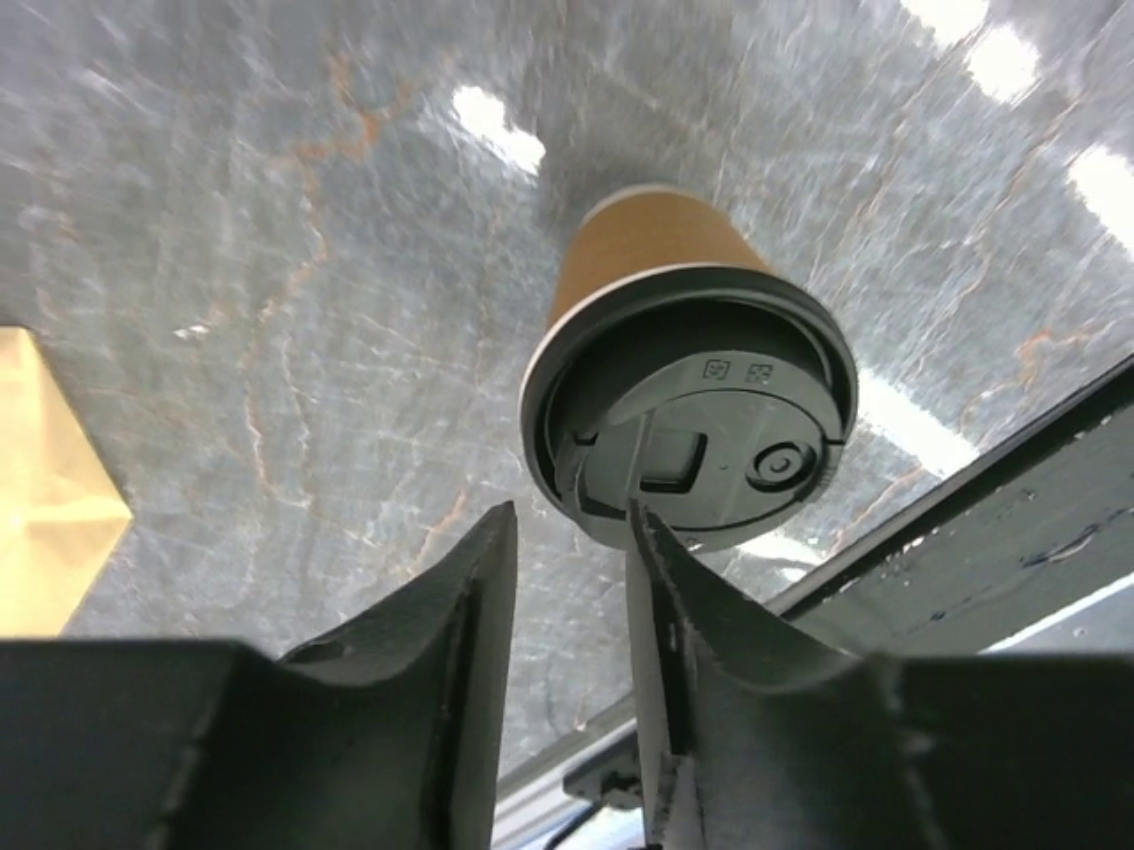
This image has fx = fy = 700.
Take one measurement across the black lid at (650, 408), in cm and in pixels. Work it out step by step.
True size ~ 8.5 cm
Edges: (521, 408), (853, 408)
Apparent size = 853 - 521 = 332 px
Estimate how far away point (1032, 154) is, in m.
0.236
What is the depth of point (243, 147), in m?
0.230
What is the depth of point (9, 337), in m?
0.270
